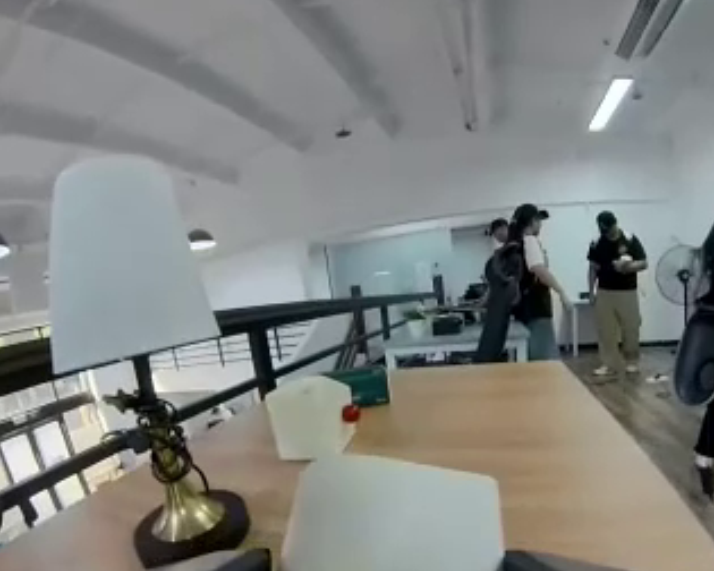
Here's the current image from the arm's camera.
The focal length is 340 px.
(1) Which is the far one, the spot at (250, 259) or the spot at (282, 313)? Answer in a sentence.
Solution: Of the spot at (250, 259) and the spot at (282, 313), the more distant from the viewpoint is the spot at (250, 259).
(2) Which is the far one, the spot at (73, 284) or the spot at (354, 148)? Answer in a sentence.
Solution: Of the spot at (73, 284) and the spot at (354, 148), the more distant from the viewpoint is the spot at (354, 148).
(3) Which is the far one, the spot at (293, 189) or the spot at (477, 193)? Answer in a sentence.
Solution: Of the spot at (293, 189) and the spot at (477, 193), the more distant from the viewpoint is the spot at (293, 189).
